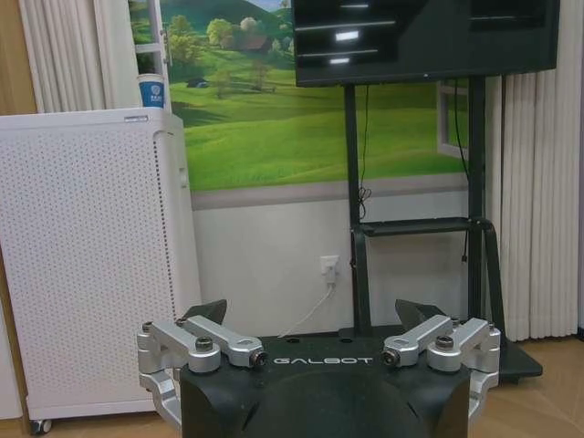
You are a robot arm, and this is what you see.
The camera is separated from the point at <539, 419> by 1.2 metres.
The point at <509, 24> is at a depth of 1.3 metres.
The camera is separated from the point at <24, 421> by 1.2 metres.
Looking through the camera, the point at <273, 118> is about 1.6 metres away.
